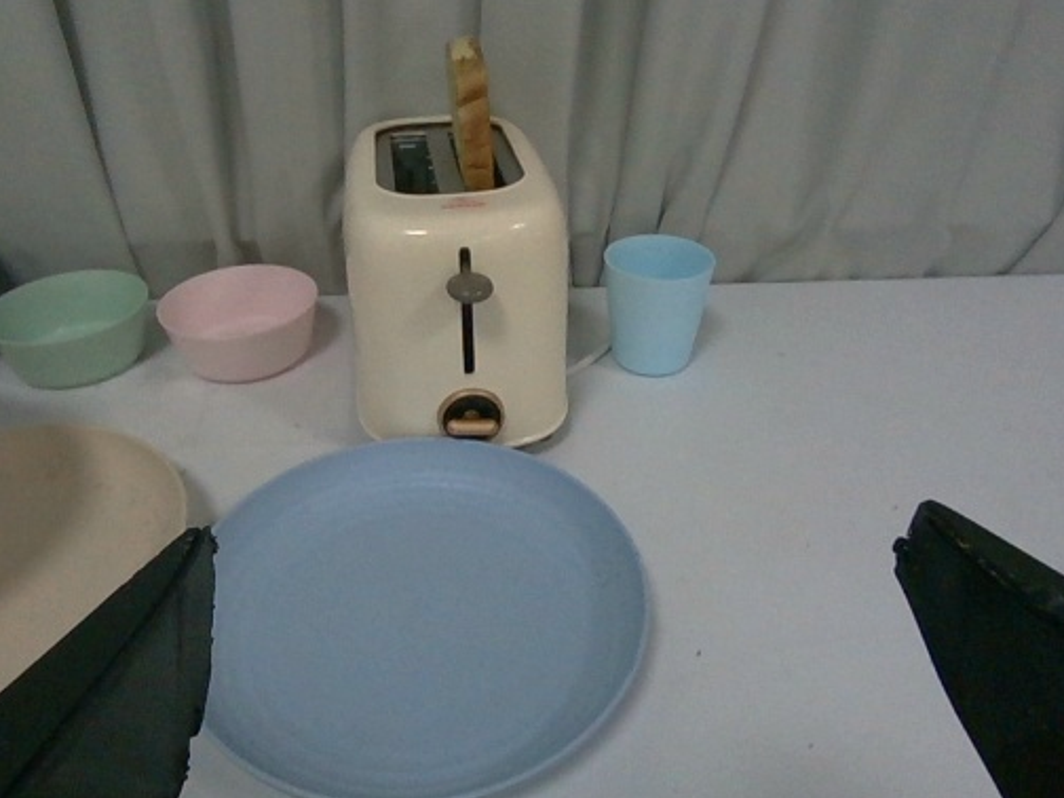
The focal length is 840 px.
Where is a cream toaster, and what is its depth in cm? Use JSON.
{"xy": [459, 271], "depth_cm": 46.5}
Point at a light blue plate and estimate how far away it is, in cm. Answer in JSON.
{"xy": [429, 623], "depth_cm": 41.7}
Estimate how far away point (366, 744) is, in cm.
36.1
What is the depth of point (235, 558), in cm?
44.5
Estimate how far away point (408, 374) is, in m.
0.496
